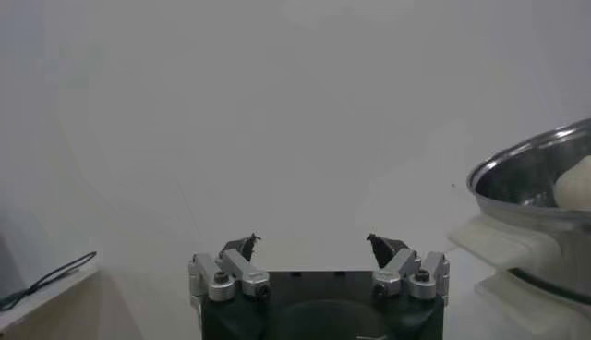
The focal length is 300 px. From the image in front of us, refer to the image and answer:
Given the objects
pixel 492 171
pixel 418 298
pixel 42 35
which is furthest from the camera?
pixel 42 35

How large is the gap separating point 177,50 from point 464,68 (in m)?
0.560

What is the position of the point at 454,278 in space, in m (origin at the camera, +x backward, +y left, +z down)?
(-0.548, -0.287, 0.195)

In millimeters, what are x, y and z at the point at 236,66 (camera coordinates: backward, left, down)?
(-587, 116, -203)

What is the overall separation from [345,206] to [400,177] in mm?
124

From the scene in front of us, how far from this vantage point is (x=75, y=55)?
1.908 feet

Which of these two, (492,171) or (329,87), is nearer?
(492,171)

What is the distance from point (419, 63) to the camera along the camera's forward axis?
23.16 inches

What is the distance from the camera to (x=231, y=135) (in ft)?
1.971

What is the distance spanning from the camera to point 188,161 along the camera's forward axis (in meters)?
0.605

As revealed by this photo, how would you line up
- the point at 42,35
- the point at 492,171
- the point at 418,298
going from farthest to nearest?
the point at 42,35 → the point at 492,171 → the point at 418,298

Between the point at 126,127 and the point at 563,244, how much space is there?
66.6cm

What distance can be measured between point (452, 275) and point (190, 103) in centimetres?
59.2

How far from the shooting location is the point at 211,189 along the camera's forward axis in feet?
2.010

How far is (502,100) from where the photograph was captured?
1.958 feet

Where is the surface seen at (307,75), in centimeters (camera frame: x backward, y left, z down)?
(-59.1, -2.1, -18.6)

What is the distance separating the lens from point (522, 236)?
232mm

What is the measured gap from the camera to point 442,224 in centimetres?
62.6

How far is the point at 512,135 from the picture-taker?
1.993 feet

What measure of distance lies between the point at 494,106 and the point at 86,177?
32.69 inches

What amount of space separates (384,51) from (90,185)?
64.4 cm

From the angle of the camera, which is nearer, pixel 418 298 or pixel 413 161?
pixel 418 298
